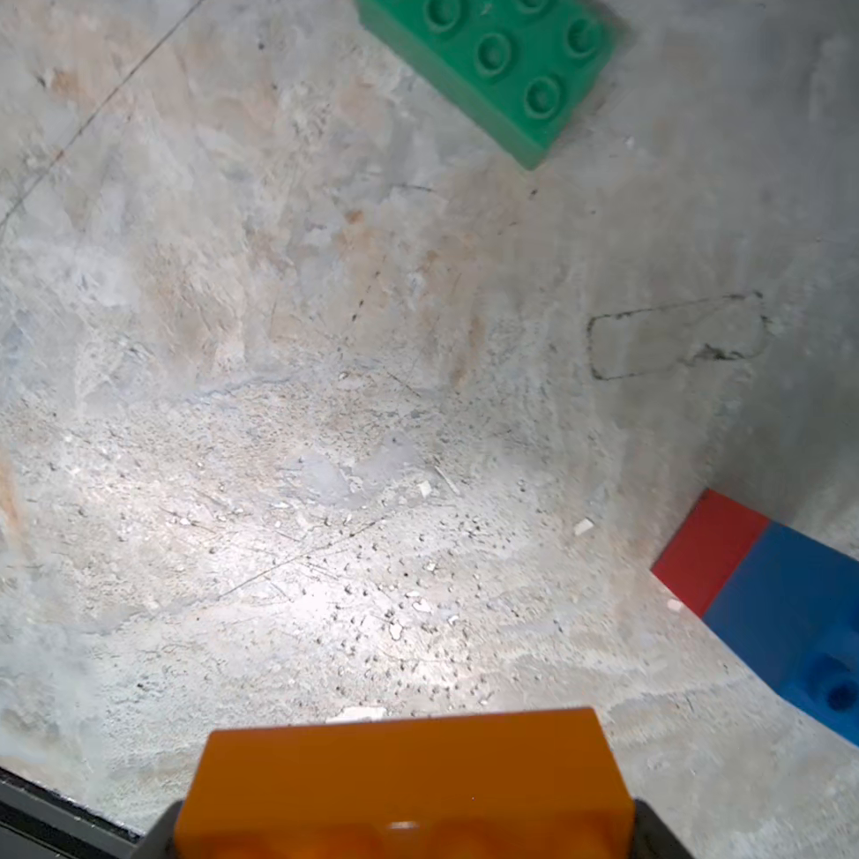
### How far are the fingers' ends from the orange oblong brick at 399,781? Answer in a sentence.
The orange oblong brick at 399,781 is located 1.5 cm from the end effector's fingertips.

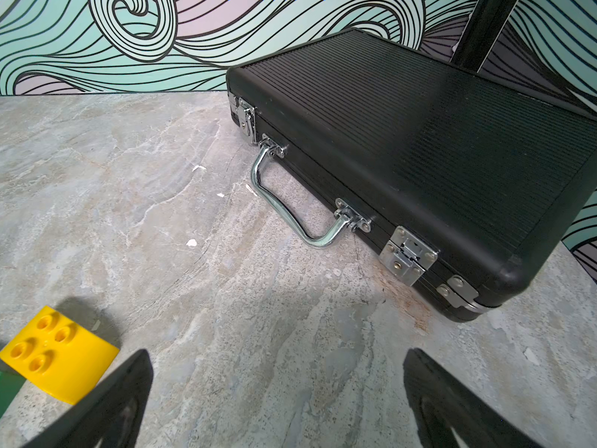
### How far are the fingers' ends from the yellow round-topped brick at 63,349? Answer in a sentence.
The yellow round-topped brick at 63,349 is located 14.1 cm from the end effector's fingertips.

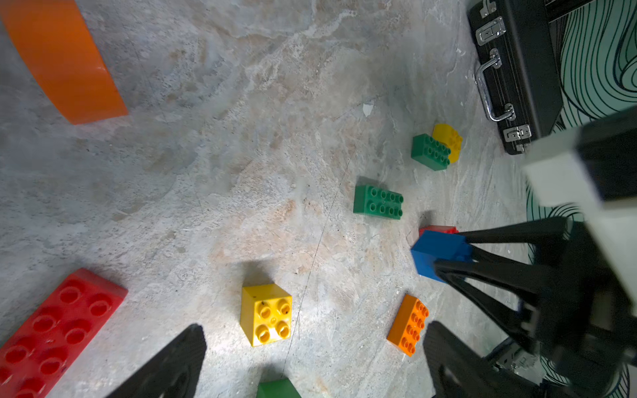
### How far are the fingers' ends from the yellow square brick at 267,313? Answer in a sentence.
The yellow square brick at 267,313 is located 8.8 cm from the end effector's fingertips.

